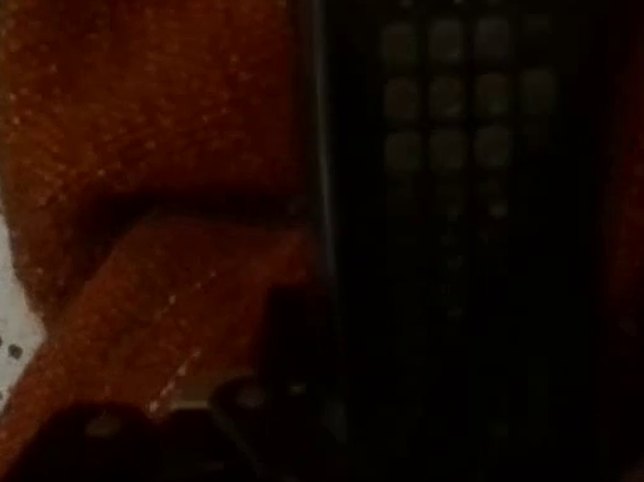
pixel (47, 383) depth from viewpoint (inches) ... 7.2
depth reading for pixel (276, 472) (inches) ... 4.0
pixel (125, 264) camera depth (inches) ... 6.8
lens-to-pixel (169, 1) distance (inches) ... 6.9
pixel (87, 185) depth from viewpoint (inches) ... 6.8
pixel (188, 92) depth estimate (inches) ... 6.7
